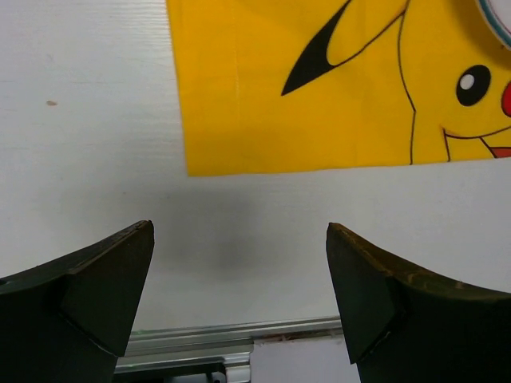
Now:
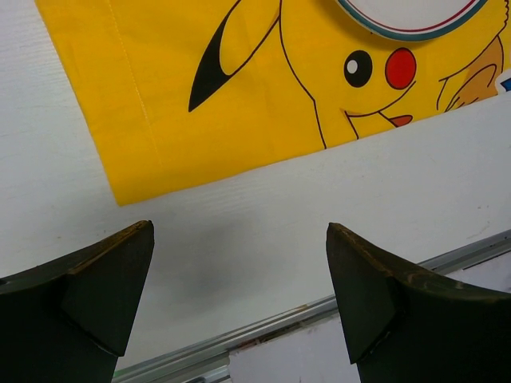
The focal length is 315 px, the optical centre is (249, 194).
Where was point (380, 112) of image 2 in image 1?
[482, 137]
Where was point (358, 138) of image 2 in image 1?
[449, 160]
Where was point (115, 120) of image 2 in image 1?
[206, 89]
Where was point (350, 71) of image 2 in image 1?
[463, 86]
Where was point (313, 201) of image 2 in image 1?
[381, 215]
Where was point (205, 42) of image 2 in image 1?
[318, 26]
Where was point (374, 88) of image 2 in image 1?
[483, 110]
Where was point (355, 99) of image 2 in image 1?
[459, 118]
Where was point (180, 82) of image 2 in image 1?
[280, 63]
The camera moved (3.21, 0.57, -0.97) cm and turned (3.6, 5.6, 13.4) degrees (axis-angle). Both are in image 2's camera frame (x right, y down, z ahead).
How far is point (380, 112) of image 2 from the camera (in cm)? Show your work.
In image 1: (482, 137)
Lens distortion: small
Without the rotation = (482, 137) rotated by (-3.6, -5.6, -13.4) degrees = (420, 115)
Parallax in x = 420 − 380 = 40 px
Pixels from centre = 420 − 249 = 171 px
Depth = (focal length × move right − pixels from centre × move ahead) / parallax = (315 × 3.21 − 171 × (-0.97)) / 40 = (1011.15 − (-165.87)) / 40 = 1177.02 / 40 = 29.4 cm
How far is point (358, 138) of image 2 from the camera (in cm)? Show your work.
In image 1: (449, 160)
Lens distortion: small
Without the rotation = (449, 160) rotated by (-3.6, -5.6, -13.4) degrees = (397, 142)
Parallax in x = 397 − 358 = 39 px
Pixels from centre = 397 − 249 = 148 px
Depth = (focal length × move right − pixels from centre × move ahead) / parallax = (315 × 3.21 − 148 × (-0.97)) / 39 = (1011.15 − (-143.56)) / 39 = 1154.71 / 39 = 29.6 cm
